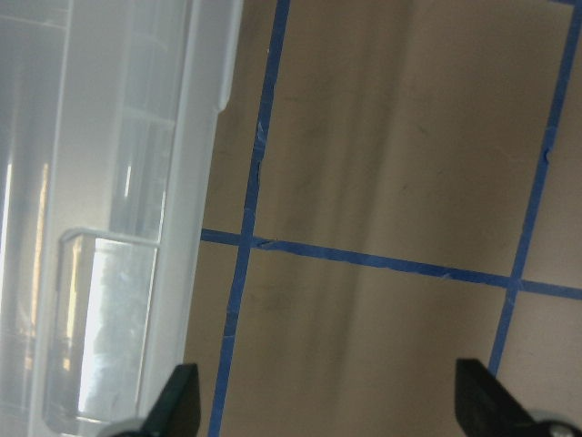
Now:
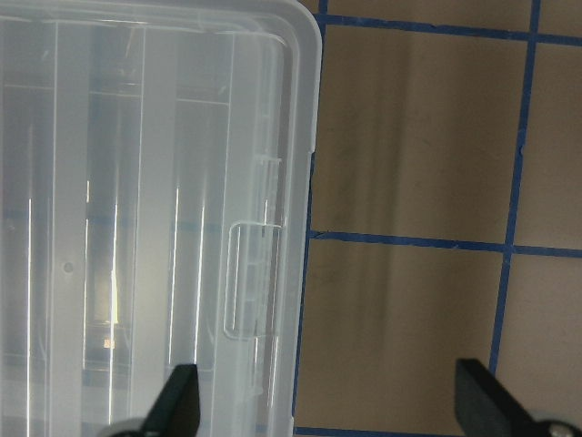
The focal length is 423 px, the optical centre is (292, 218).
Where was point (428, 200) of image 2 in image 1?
[417, 210]
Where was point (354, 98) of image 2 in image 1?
[329, 57]
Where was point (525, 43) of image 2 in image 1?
[570, 8]
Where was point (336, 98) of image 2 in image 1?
[304, 54]
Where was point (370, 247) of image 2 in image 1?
[333, 266]
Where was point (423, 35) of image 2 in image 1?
out of view
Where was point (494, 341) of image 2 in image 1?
hidden
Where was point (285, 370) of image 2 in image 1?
out of view
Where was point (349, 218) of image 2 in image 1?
[308, 224]
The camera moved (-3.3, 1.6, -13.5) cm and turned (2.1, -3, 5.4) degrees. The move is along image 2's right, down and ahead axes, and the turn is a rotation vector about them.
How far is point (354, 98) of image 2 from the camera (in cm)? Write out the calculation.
Same point in image 1: (329, 57)
Lens distortion: small
Without the rotation = (329, 57) rotated by (-2.1, 3, -5.4) degrees = (336, 70)
Parallax in y = 70 - 98 = -28 px
Pixels from centre = 70 - 218 = -148 px
Depth = (focal length * move down - pixels from centre * move ahead) / parallax = (423 * 1.6 - (-148) * (-13.5)) / (-28) = (676.8 - 1998) / (-28) = -1321.2 / (-28) = 47.2 cm
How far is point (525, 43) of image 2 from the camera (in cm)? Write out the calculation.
Same point in image 1: (570, 8)
Lens distortion: small
Without the rotation = (570, 8) rotated by (-2.1, 3, -5.4) degrees = (576, -6)
Parallax in x = 576 - 525 = 51 px
Pixels from centre = 576 - 292 = 284 px
Depth = (focal length * move right - pixels from centre * move ahead) / parallax = (423 * (-3.3) - 284 * (-13.5)) / 51 = (-1395.9 - (-3834)) / 51 = 2438.1 / 51 = 47.8 cm
